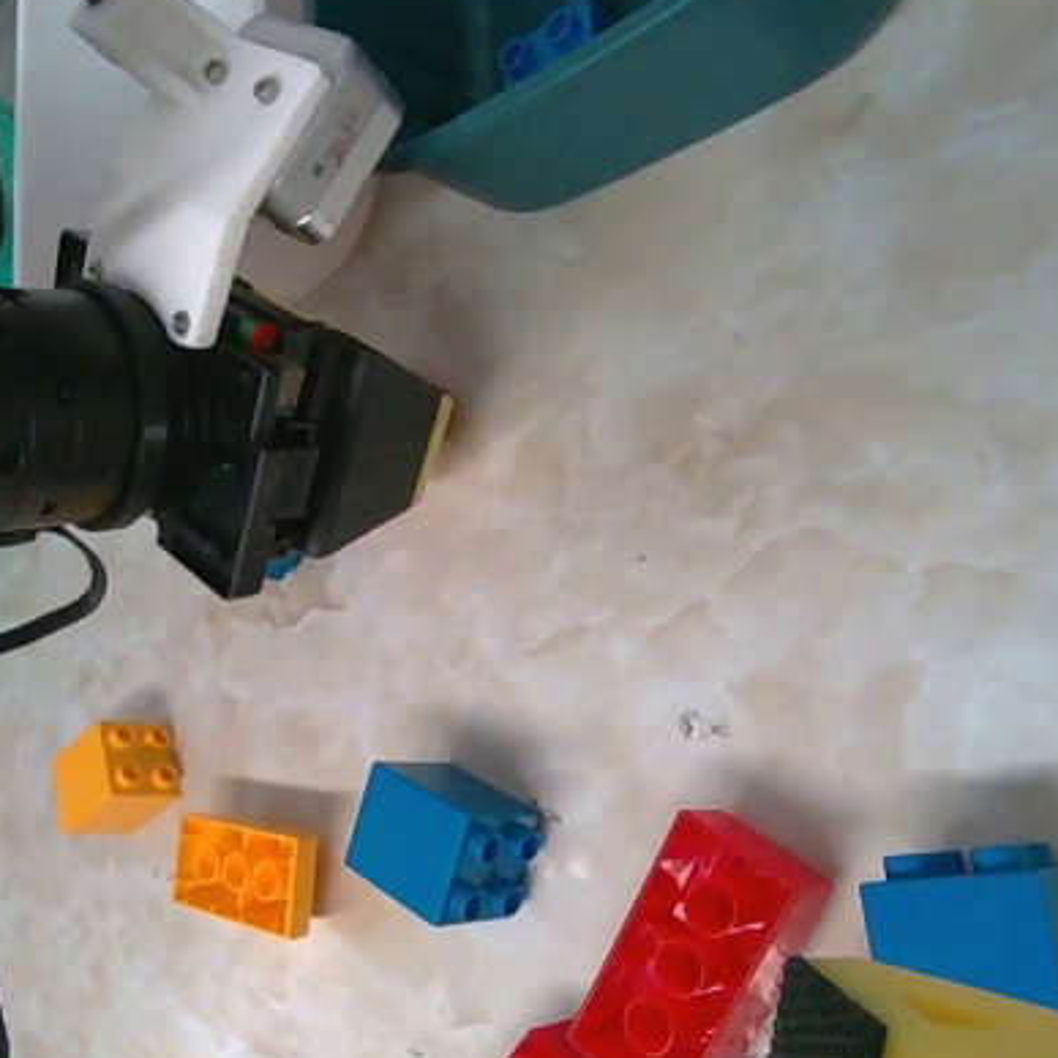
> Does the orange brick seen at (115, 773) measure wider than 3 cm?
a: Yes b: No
a
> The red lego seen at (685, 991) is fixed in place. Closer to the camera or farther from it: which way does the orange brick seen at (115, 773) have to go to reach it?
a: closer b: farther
a
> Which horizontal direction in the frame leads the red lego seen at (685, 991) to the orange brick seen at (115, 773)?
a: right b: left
b
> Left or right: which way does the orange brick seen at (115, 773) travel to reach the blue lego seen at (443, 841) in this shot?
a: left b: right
b
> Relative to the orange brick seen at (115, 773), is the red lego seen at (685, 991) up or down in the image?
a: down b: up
a
